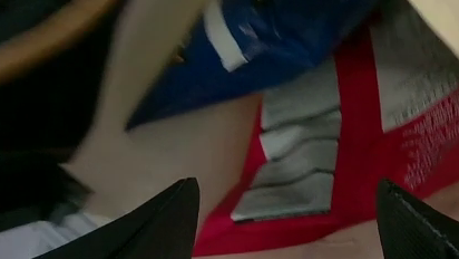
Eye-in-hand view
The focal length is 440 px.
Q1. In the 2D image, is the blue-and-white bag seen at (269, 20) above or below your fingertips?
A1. above

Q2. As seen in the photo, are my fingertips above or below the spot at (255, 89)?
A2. below

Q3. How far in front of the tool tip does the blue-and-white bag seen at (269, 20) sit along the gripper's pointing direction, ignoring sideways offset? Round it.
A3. around 10 centimetres

